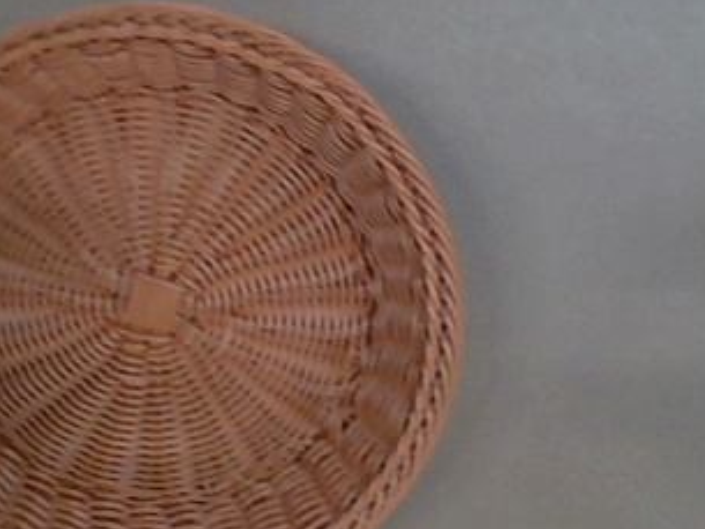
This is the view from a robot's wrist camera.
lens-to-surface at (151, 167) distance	43.2 cm
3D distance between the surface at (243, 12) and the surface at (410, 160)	11.8 cm
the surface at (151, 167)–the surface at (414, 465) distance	19.0 cm
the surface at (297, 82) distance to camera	39.0 cm
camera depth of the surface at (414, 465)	43.2 cm
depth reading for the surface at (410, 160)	40.3 cm
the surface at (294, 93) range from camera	40.3 cm
